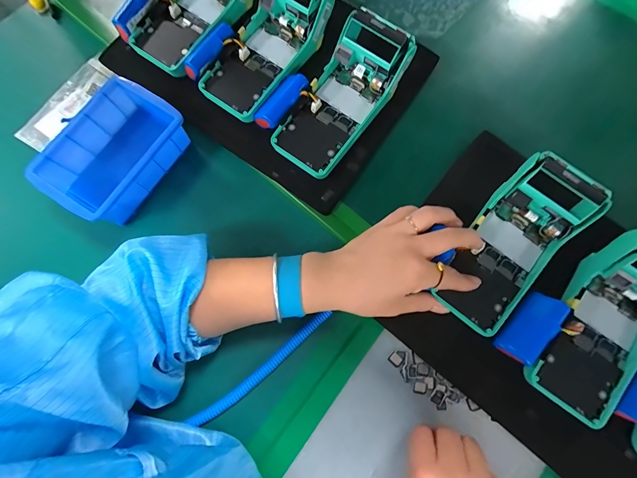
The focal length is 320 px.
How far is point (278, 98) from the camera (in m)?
0.34
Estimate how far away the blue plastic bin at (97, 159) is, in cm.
35.6
